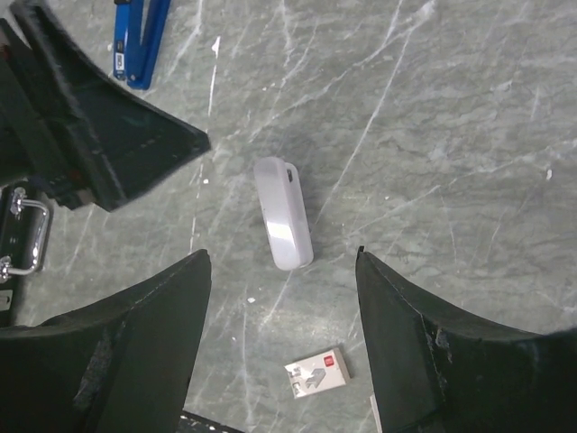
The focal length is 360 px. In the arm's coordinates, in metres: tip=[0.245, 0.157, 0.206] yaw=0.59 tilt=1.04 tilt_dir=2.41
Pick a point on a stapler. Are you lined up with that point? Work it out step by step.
Stapler: pixel (137, 41)
Going straight down, the gripper lands at: (373, 256)
Offset right in the image ≈ -0.267 m
Offset up in the image ≈ 0.257 m
Image right, in the arm's axes = (cos(yaw), sin(yaw)) = (cos(0.59), sin(0.59)) = (0.831, 0.556)
Image up, in the arm's axes = (-sin(yaw), cos(yaw)) = (-0.556, 0.831)
Move = offset right * image right + offset up * image up = -0.267 * (0.831, 0.556) + 0.257 * (-0.556, 0.831) = (-0.365, 0.065) m
Goal = tip + move = (0.245, 0.157) + (-0.365, 0.065) = (-0.120, 0.222) m
Length of the move = sqrt((-0.365)^2 + 0.065^2) = 0.371 m
Lined up (within 0.02 m)? 0.371 >= 0.02, so no
